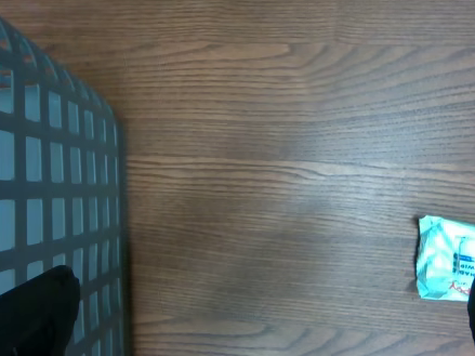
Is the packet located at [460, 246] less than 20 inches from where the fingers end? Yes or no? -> Yes.
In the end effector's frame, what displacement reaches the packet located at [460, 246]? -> 6.9 inches to the right; 5.2 inches down; 7.0 inches forward.
